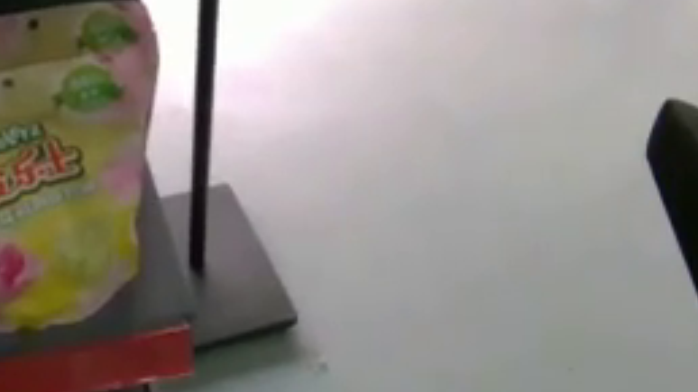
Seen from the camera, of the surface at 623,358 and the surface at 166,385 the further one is the surface at 623,358.
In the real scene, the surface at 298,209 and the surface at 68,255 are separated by 92 centimetres, point to point.
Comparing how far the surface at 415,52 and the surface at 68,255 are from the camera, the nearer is the surface at 68,255.
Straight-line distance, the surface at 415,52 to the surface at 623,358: 77 centimetres.
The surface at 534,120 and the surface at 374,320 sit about 64 centimetres from each other.
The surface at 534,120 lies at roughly 184 centimetres from the camera.
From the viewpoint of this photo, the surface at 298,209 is 154 centimetres away.
